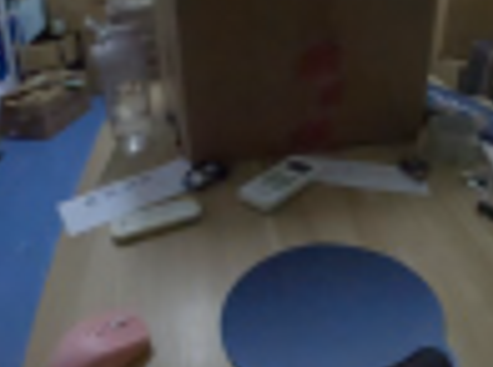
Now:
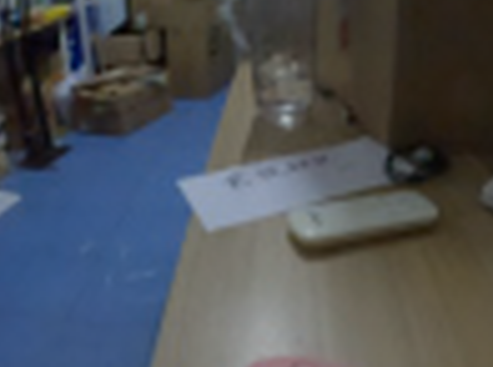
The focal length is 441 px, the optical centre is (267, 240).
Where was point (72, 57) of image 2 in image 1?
out of view
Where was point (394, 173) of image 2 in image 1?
[190, 183]
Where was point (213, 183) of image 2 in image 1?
[77, 205]
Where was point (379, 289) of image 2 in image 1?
[152, 261]
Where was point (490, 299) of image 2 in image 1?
[216, 262]
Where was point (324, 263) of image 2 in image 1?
[127, 250]
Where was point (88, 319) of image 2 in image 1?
[28, 307]
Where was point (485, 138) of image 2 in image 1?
[266, 147]
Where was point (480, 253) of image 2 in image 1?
[223, 234]
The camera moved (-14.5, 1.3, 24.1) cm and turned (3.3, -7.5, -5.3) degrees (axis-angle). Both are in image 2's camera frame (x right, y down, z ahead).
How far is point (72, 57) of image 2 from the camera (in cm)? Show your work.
Match in image 1: out of view, so can't triangulate
Depth by eye ≈ 276.3 cm
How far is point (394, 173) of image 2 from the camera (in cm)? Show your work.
Match in image 1: (190, 183)
Lens distortion: too large to triangulate
Depth by eye ≈ 39.5 cm
